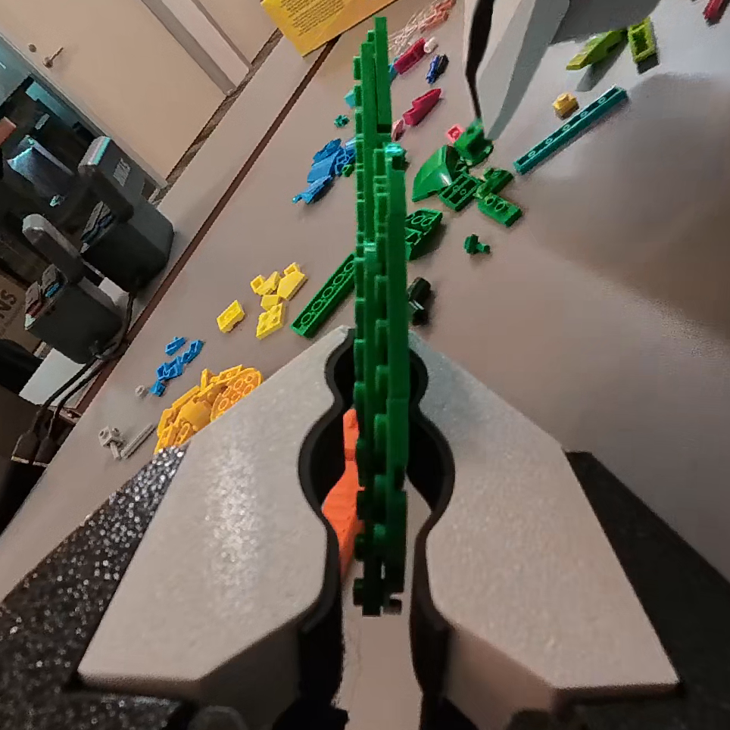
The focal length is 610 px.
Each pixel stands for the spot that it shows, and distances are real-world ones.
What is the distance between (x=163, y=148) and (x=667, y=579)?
15.174 ft

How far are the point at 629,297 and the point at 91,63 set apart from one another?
4540 millimetres

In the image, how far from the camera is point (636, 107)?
234 millimetres

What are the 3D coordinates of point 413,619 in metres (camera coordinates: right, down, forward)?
(0.006, 0.034, 0.079)

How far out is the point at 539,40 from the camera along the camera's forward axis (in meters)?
0.216

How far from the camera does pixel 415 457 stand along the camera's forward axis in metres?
0.104

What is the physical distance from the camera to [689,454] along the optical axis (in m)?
0.141

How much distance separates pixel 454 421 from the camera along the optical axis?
0.101 meters

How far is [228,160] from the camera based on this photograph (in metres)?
0.565

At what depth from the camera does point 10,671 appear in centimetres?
6.3

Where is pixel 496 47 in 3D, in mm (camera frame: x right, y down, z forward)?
(47, -113, 224)

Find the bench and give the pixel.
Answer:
(667,376)

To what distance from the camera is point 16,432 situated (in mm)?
473
